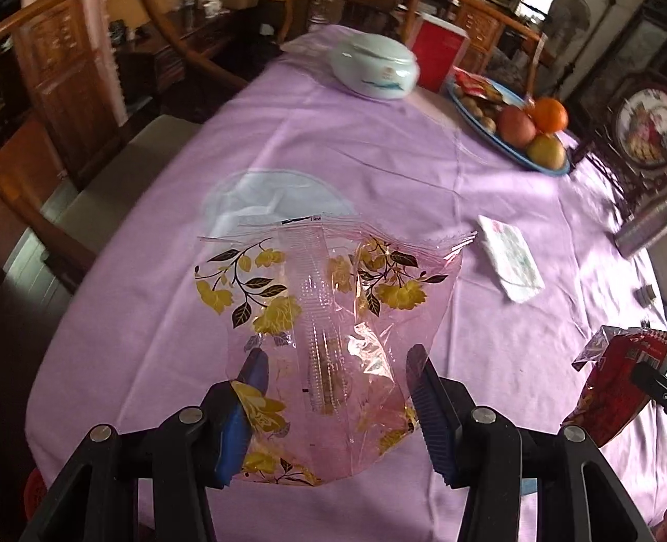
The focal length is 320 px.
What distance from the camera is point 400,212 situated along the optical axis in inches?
13.70

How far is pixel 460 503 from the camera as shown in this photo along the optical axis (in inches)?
8.07

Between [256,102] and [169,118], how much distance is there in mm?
507

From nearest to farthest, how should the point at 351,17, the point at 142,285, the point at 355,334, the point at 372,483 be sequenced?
the point at 355,334 < the point at 372,483 < the point at 142,285 < the point at 351,17

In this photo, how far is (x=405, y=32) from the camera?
864 millimetres

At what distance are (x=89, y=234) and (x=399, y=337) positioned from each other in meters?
0.666

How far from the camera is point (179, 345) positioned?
8.92 inches

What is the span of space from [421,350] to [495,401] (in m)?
0.231

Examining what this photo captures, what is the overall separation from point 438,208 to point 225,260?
1.061 feet

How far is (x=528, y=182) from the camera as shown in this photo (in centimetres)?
44.7

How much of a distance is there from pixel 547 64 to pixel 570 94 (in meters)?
0.565

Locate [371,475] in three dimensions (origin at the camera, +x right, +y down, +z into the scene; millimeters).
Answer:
(29, 157, 209)

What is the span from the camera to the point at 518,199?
1.403 ft

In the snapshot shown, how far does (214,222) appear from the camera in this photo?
287 mm

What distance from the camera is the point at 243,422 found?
0.280ft

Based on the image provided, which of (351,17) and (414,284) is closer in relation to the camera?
(414,284)

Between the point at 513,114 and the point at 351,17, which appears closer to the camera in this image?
the point at 513,114

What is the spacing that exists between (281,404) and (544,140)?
2.053ft

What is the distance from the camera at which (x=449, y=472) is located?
0.212ft

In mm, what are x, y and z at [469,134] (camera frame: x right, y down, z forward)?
(237, -239, 487)

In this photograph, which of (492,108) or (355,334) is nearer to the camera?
(355,334)

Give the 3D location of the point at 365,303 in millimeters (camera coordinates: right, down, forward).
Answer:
(9, 10, 94)

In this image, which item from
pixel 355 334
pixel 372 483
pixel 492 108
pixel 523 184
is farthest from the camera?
pixel 492 108
